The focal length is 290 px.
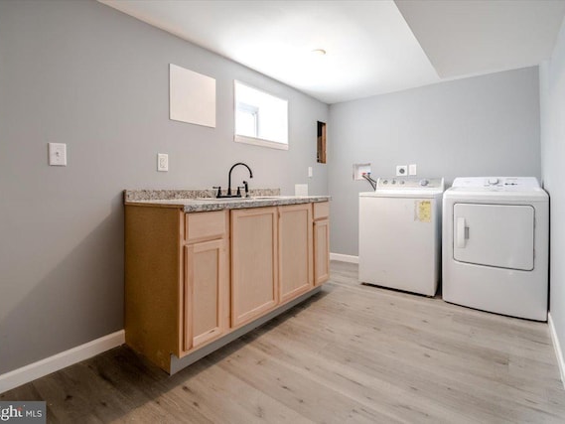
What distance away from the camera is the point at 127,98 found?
193cm

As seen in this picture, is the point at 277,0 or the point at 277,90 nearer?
the point at 277,0

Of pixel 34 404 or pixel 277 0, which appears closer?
pixel 34 404

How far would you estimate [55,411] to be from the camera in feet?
4.42

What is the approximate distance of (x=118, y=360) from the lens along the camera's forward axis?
68.7 inches

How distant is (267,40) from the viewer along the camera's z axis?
88.1 inches

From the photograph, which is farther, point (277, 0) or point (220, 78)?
point (220, 78)

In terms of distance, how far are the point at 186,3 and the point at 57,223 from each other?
4.88 ft

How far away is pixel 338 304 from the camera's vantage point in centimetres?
250

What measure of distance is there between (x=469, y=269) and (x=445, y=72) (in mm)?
1533

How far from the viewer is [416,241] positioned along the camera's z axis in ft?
8.65

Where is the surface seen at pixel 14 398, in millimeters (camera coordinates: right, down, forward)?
(-1262, 883, 1448)

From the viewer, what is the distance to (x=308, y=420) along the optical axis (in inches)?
48.7

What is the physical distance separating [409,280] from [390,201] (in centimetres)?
76

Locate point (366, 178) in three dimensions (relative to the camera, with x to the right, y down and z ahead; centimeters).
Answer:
(107, -43, 367)

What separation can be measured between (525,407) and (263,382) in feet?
3.94

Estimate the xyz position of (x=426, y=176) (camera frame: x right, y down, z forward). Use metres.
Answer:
(1.61, -0.40, 3.20)

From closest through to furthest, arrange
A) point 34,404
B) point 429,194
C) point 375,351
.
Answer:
point 34,404
point 375,351
point 429,194

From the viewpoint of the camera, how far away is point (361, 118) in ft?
12.2

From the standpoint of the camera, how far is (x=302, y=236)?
2395 millimetres

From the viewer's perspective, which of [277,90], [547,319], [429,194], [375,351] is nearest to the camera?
[375,351]

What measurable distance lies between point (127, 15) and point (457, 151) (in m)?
3.08

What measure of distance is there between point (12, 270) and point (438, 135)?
360cm
